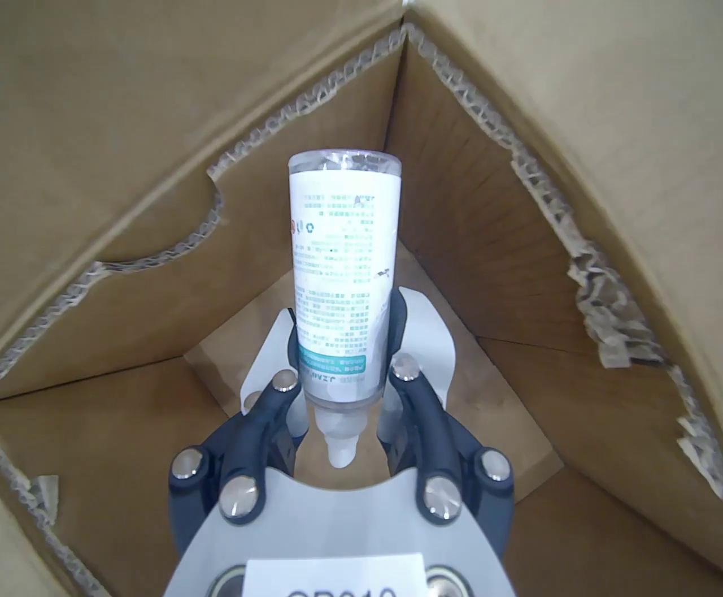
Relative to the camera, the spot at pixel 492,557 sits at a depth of 5 centimeters.
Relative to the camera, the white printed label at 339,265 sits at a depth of 9 centimeters.
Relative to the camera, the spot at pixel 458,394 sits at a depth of 23 centimeters.
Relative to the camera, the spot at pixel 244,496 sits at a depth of 6 centimeters.
